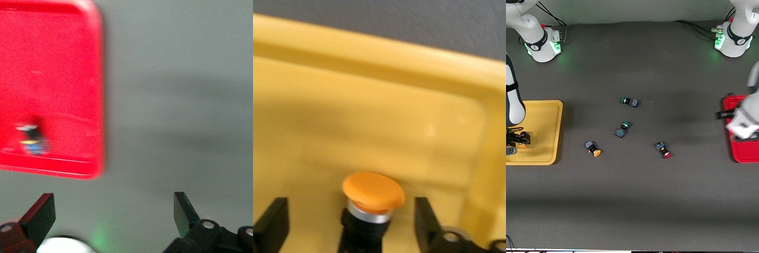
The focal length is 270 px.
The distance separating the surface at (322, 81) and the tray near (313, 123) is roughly 2.9 cm.
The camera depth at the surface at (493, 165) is 17.3 cm.
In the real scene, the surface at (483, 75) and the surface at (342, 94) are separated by 8.6 cm, point to point.
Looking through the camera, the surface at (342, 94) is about 17.6 cm away.
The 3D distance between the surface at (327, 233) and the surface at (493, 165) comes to 12.6 cm.
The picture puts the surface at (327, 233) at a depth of 19.9 cm.
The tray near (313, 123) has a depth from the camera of 18.0 cm.
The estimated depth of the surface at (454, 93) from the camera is 17.5 cm.
